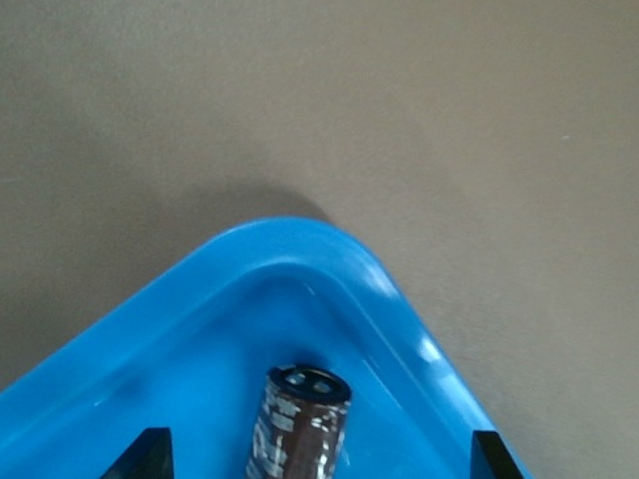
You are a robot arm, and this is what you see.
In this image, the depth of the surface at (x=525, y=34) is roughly 0.18 m.
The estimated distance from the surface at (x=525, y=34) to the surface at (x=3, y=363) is 0.21 m.
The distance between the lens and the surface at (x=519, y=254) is 0.19 m.
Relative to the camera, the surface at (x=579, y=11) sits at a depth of 0.18 m.
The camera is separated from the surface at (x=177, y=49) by 0.17 m.
